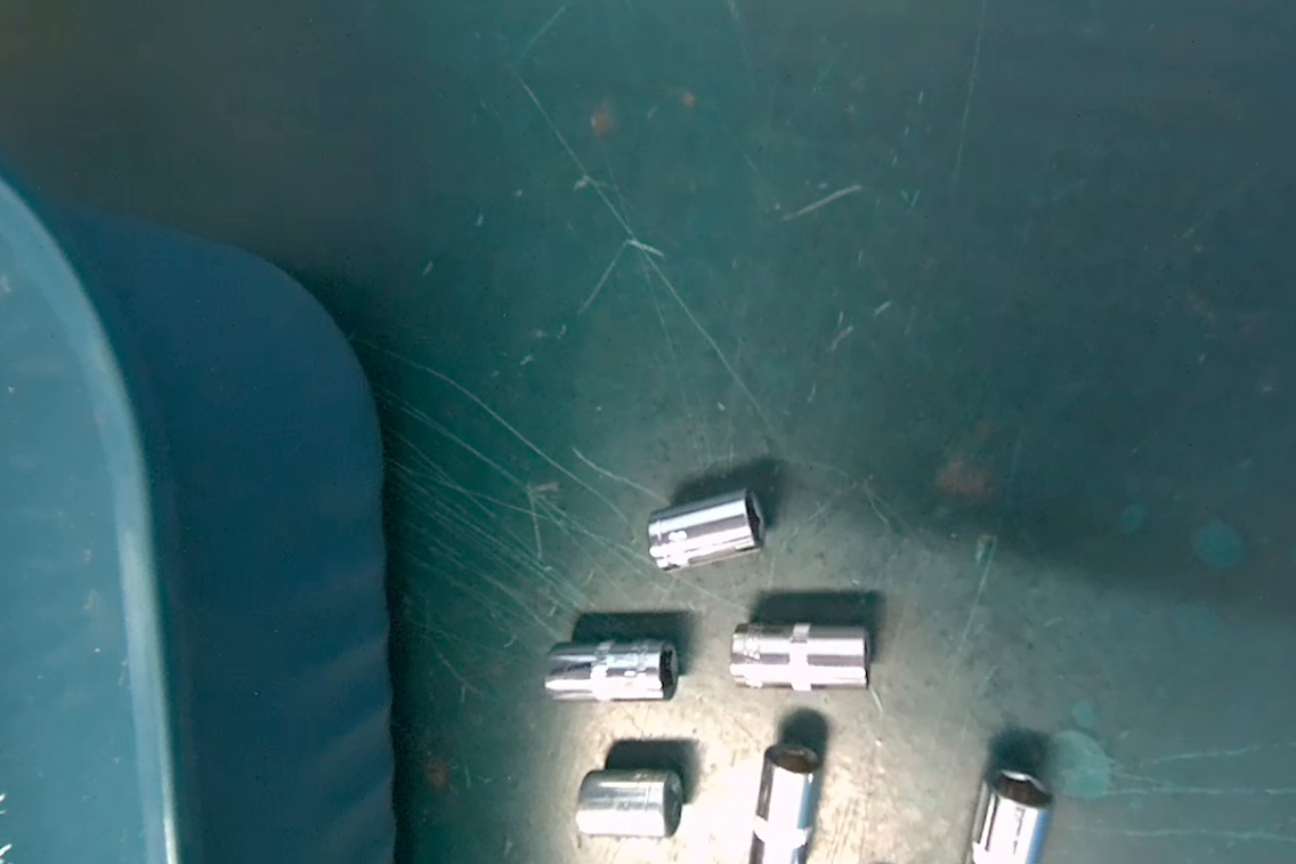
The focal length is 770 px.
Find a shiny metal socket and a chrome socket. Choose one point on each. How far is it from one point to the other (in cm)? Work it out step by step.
Shiny metal socket: at (701, 531), depth: about 14.6 cm
Chrome socket: at (609, 669), depth: about 15.5 cm
Gap in the image plane: about 3.2 cm
Depth gap = 15.5 - 14.6 = 0.9 cm
Total distance = sqrt(gap in the image plane^2 + depth gap^2) = sqrt(3.2^2 + 0.9^2) = 3.3 cm
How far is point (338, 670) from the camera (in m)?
0.149
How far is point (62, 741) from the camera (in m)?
0.203
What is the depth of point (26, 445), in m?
0.191
